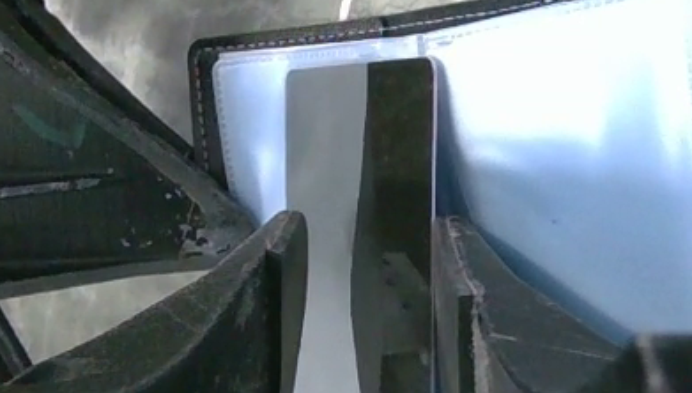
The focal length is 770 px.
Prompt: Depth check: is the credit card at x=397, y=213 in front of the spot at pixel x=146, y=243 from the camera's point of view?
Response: Yes

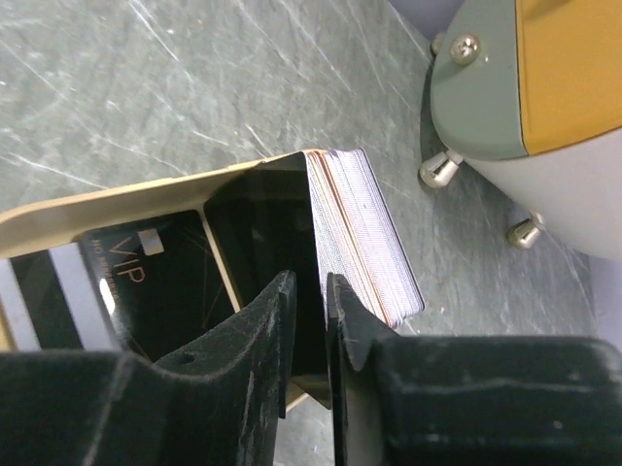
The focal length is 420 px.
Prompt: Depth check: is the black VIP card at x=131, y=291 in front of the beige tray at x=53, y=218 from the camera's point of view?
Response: No

